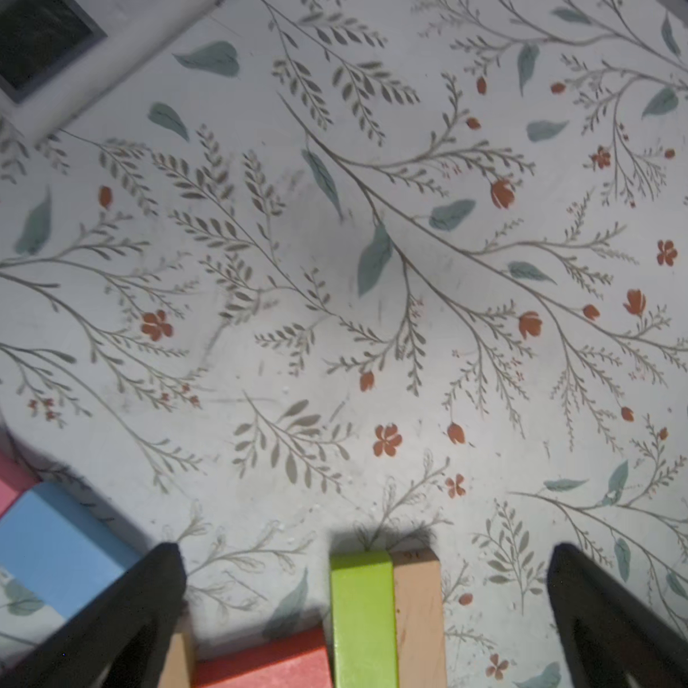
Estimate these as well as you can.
Prompt: Please find the distance between the green block at (362, 577) and the gripper's fingertips.
(A) 41 centimetres
(B) 10 centimetres
(C) 21 centimetres
Response: B

Prompt: Gripper needs to go left or right to reach the blue block at (49, 540)?
(A) right
(B) left
Response: B

Prompt: left or right of the gripper, the red block at (289, 663)?
(A) left
(B) right
Response: A

